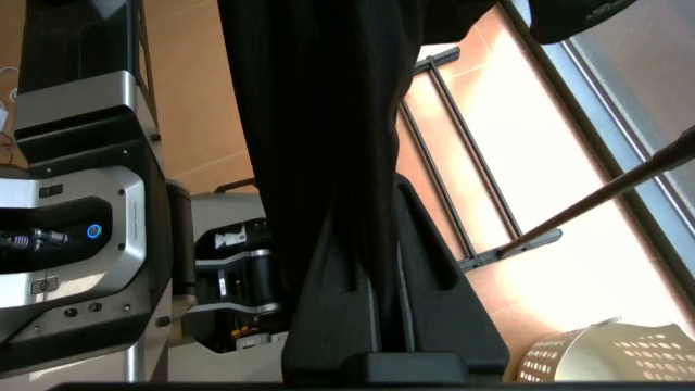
Q: Give the depth of the spot at (128,232) relative to the camera. Reply in plain English.
A: The camera sees the spot at (128,232) at a depth of 14.4 in.
Q: I want to know how far the spot at (579,177) is from the camera. Reply in plain English.
A: In this image, the depth of the spot at (579,177) is roughly 42.7 in.
Q: Please report the distance between the lens and the spot at (428,139). Reply in plain English.
A: The image puts the spot at (428,139) at a depth of 47.3 in.
Q: Looking at this photo, what's the depth of the spot at (457,151)? Reply in plain English.
A: The estimated depth of the spot at (457,151) from the camera is 46.1 in.
Q: Which one is deeper in the image, the spot at (659,357) or the spot at (656,103)? Reply in plain English.
A: Of the two, the spot at (656,103) and the spot at (659,357), the farther is the spot at (656,103).
Q: Can you tell how far the spot at (623,362) is from the camera? Reply in plain English.
A: The distance from the camera to the spot at (623,362) comes out to 36.8 in.
Q: what's the real distance the spot at (623,362) to the spot at (457,151)
Reply in plain English.
A: The Euclidean distance from the spot at (623,362) to the spot at (457,151) measures 29.1 in.
